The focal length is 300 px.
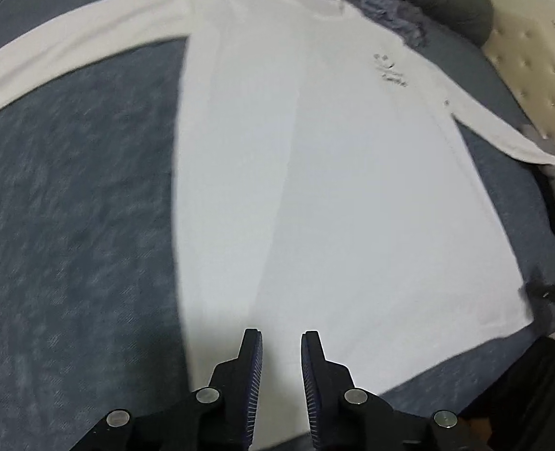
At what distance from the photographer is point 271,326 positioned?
0.184 m

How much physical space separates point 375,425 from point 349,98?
0.345 meters

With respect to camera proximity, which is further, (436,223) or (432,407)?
(436,223)

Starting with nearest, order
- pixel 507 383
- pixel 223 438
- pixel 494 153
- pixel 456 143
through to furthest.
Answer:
pixel 223 438, pixel 507 383, pixel 456 143, pixel 494 153

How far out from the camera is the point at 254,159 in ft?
0.784

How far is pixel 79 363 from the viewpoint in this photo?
13.1 centimetres

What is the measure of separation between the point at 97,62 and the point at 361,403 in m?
0.327

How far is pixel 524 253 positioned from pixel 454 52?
2.350 ft

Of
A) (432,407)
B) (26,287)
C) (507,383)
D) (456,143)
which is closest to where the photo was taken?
(26,287)

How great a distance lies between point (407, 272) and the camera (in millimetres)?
248

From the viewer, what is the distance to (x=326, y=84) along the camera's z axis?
0.324 m

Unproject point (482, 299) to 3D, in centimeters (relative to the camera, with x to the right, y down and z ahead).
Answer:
(23.7, 7.9, 27.8)

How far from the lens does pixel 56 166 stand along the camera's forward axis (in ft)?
0.572

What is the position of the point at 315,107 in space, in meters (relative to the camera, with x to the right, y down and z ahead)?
(0.040, -0.125, 0.298)

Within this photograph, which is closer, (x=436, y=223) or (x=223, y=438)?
(x=223, y=438)

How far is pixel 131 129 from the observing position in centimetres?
21.0

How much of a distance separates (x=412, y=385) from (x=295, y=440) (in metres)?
0.113

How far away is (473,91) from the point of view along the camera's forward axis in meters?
0.611

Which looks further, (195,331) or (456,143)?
(456,143)

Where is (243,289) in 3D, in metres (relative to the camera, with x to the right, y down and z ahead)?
(-0.022, 0.041, 0.189)

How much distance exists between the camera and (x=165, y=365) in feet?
0.495

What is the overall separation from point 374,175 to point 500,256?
0.767ft

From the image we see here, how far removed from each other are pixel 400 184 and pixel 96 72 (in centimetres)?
32.9
